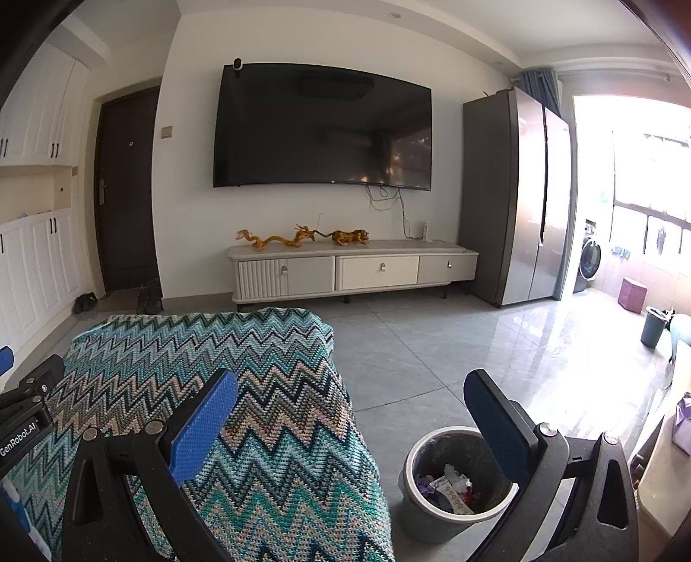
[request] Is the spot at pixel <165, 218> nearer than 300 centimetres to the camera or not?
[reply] Yes
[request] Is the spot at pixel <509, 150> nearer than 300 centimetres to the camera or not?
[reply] Yes
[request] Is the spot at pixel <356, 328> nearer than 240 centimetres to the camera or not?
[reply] Yes
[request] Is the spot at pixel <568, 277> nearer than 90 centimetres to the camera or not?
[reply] No
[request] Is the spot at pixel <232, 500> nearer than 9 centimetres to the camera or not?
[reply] No
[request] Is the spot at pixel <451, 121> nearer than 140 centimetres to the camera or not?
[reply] No
